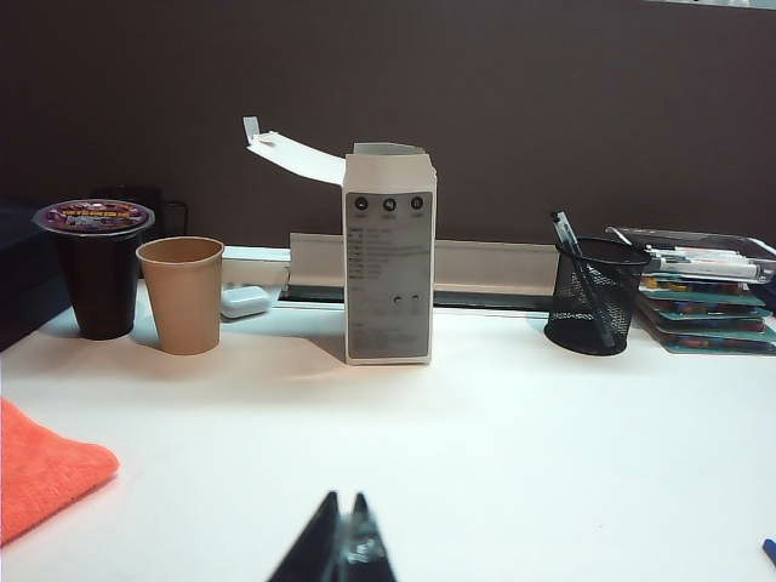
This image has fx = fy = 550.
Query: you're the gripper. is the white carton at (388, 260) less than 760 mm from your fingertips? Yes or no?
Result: Yes
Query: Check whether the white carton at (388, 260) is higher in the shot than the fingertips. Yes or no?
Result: Yes
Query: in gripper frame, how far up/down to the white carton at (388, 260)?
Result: 123 mm down
